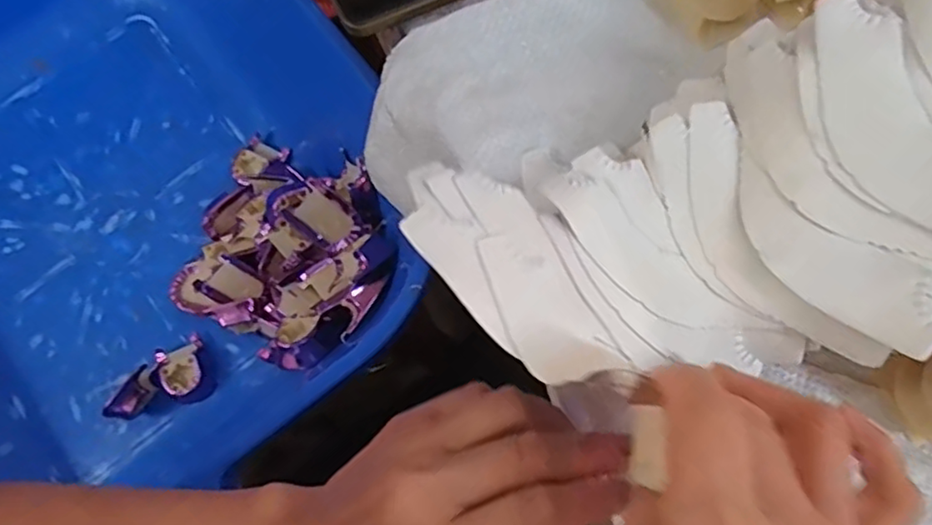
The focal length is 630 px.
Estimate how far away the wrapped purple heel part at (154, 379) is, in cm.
52.0
